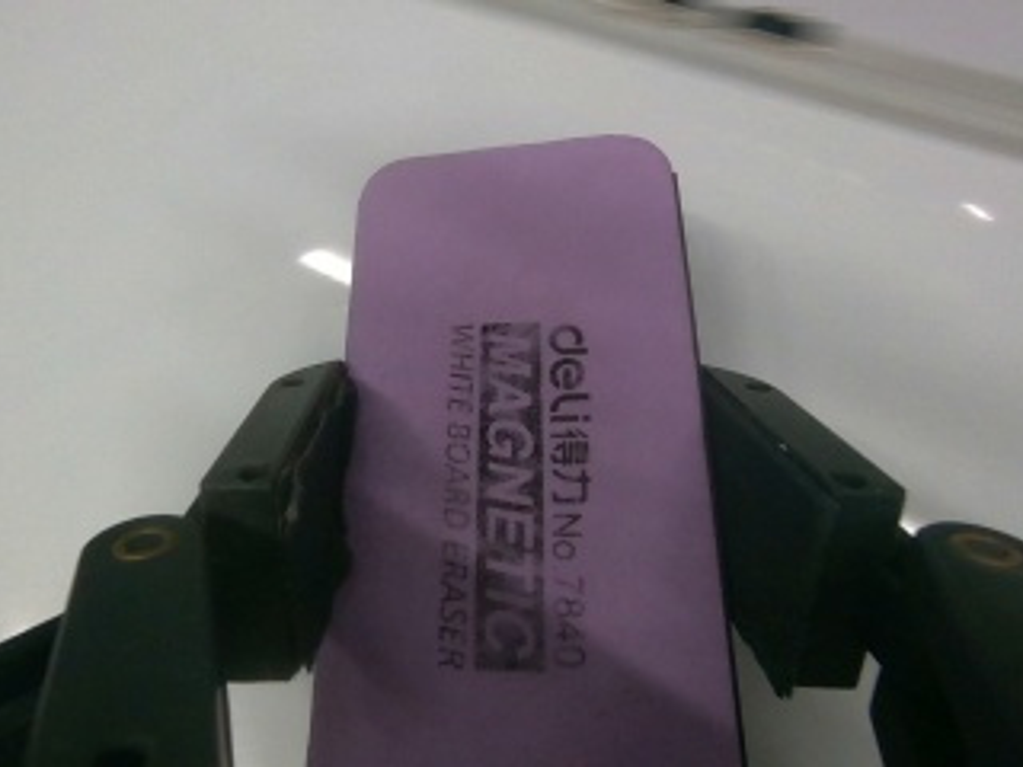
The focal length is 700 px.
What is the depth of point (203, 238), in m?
0.151
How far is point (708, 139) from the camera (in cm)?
14.2
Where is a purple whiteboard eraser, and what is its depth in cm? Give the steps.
Location: (525, 647)
Endpoints: (353, 452), (704, 452)
Apparent size = 704 - 353 = 351 px
Actual size ~ 4.2 cm
Depth = focal length * actual size / apparent size = 700 * 4.2 / 351 = 8.4 cm
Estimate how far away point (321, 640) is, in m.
0.081
